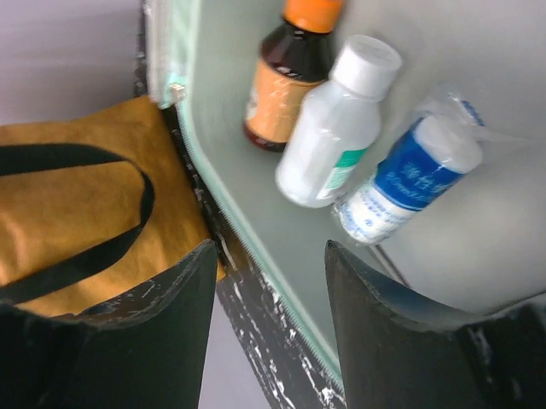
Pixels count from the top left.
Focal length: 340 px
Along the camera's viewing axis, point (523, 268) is 157 mm out.
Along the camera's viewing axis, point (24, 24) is 399 mm out.
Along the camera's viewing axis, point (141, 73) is 529 mm out.
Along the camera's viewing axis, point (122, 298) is 85 mm out.
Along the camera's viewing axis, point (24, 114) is 506 mm out.
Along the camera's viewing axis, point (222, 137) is 243 mm out.
